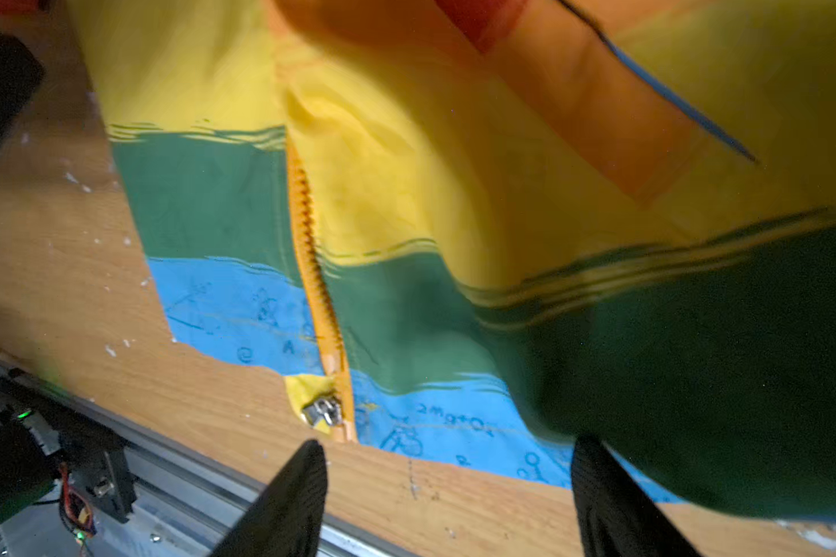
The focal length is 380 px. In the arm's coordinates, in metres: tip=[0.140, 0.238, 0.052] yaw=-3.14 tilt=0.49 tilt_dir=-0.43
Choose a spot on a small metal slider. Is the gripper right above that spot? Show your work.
Small metal slider: pixel (322, 413)
Going straight down, the gripper lands at: (485, 377)
Offset right in the image ~ -0.078 m
Offset up in the image ~ -0.042 m
Image right, in the arm's axes = (cos(yaw), sin(yaw)) = (cos(-3.14), sin(-3.14)) = (-1.000, -0.002)
Image up, in the arm's axes = (-sin(yaw), cos(yaw)) = (0.002, -1.000)
Move = offset right * image right + offset up * image up = -0.078 * (-1.000, -0.002) + (-0.042) * (0.002, -1.000) = (0.078, 0.042) m
Goal = tip + move = (0.140, 0.238) + (0.078, 0.042) = (0.218, 0.280) m
Length of the move = sqrt(0.078**2 + 0.042**2) = 0.089 m
Lined up (within 0.02 m)? 0.089 >= 0.02, so no
